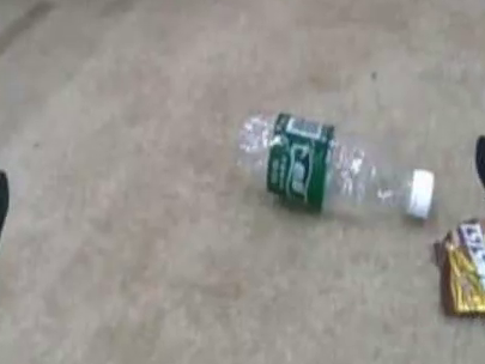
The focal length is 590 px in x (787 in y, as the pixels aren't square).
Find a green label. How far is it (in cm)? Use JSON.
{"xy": [299, 151], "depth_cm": 53.5}
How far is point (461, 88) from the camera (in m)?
0.674
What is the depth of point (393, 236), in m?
0.530
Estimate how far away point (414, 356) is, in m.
0.442
